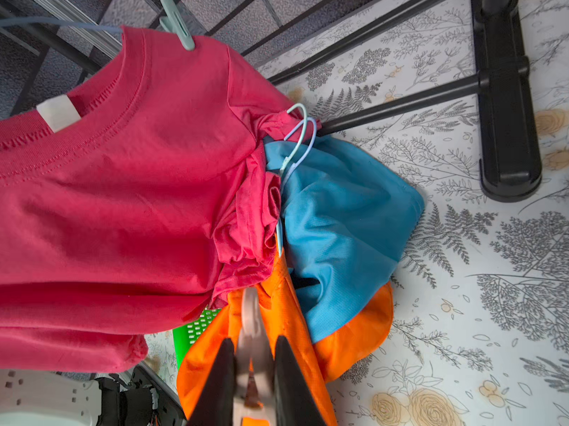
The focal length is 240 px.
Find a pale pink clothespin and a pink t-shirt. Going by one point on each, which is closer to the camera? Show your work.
Pale pink clothespin: at (250, 320), depth ~ 9.0 cm
Pink t-shirt: at (84, 206), depth ~ 24.6 cm
Depths: 9.0 < 24.6
Answer: pale pink clothespin
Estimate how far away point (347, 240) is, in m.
0.222
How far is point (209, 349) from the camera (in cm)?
31.6
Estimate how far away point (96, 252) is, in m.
0.252
